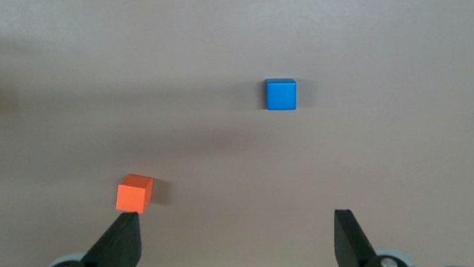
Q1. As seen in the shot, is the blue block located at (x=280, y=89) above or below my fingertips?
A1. above

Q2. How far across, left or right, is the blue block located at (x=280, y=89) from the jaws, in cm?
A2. right by 5.1

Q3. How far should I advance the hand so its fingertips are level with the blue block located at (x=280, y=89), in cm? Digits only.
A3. 40.6

